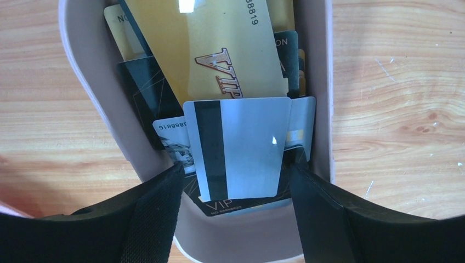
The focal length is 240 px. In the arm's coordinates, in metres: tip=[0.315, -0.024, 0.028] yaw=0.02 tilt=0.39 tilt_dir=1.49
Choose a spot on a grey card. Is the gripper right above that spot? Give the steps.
Grey card: at (236, 127)
Where the gripper would land: (235, 163)
Offset right in the image ≈ 0.000 m
Offset up in the image ≈ 0.029 m
Image right, in the arm's axes = (cos(yaw), sin(yaw)) = (cos(0.02), sin(0.02)) = (1.000, 0.020)
Image up, in the arm's axes = (-sin(yaw), cos(yaw)) = (-0.020, 1.000)
Move = offset right * image right + offset up * image up = 0.000 * (1.000, 0.020) + 0.029 * (-0.020, 1.000) = (-0.001, 0.029) m
New position = tip + move = (0.315, -0.024) + (-0.001, 0.029) = (0.314, 0.005) m
Length of the move = sqrt((-0.001)^2 + 0.029^2) = 0.029 m
Lined up (within 0.02 m)? 0.029 >= 0.02, so no
